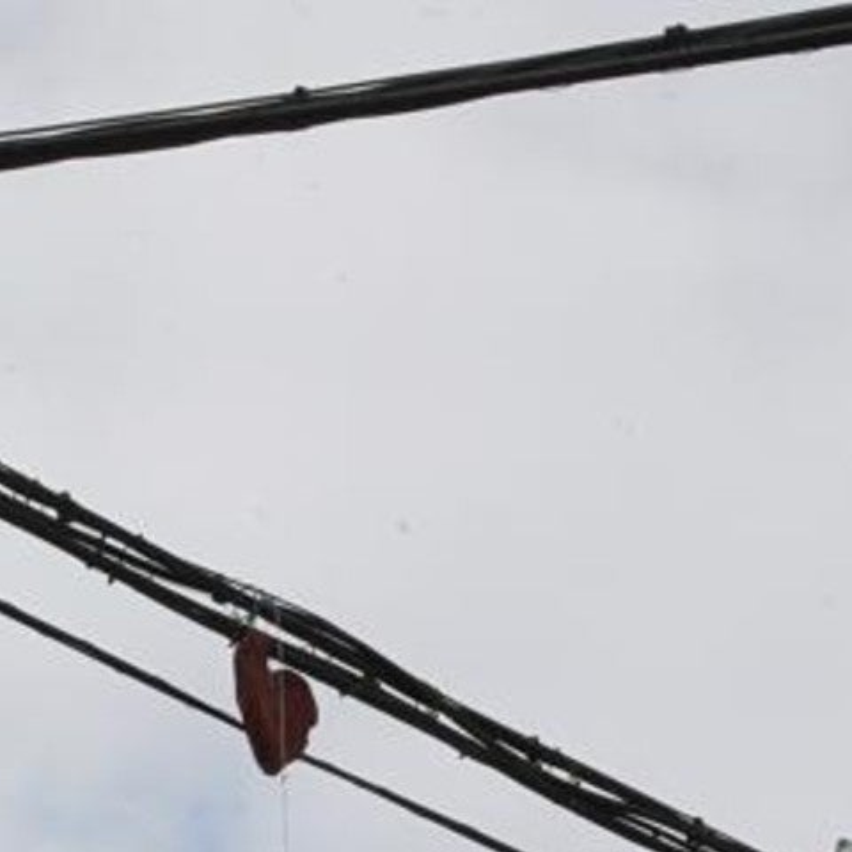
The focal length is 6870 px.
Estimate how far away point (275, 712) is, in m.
12.30
